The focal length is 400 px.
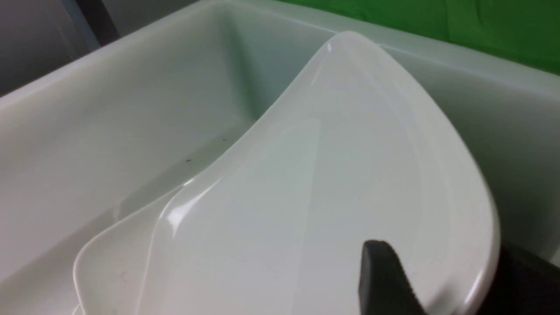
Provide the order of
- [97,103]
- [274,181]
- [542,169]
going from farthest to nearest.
[97,103] → [274,181] → [542,169]

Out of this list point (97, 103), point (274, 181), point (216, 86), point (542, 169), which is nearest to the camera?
point (542, 169)

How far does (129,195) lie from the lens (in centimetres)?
40.8

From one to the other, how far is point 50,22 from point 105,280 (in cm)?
109.1

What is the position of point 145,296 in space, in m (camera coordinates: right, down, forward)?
(-0.107, 0.099, 0.300)

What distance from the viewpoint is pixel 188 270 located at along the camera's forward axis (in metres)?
0.31

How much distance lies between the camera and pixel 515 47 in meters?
0.26

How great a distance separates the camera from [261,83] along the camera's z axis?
0.44 meters

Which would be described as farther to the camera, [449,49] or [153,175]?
[153,175]

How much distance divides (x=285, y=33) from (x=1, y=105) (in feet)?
0.80

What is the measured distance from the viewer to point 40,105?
0.34 metres

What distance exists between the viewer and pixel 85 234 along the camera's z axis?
379mm

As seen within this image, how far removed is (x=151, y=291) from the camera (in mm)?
303

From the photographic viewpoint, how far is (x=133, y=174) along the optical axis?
16.59 inches

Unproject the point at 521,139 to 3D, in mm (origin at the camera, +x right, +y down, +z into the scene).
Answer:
(146, -16, 249)

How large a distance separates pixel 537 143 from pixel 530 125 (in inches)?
0.50

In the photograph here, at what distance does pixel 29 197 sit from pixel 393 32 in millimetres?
350

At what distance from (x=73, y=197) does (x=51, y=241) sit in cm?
4.5

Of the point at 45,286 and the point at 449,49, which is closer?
the point at 449,49

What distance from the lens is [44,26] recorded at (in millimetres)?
1111

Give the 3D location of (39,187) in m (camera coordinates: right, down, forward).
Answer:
(-0.231, 0.021, 0.370)

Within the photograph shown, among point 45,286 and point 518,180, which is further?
point 45,286

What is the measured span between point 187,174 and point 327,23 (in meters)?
0.21
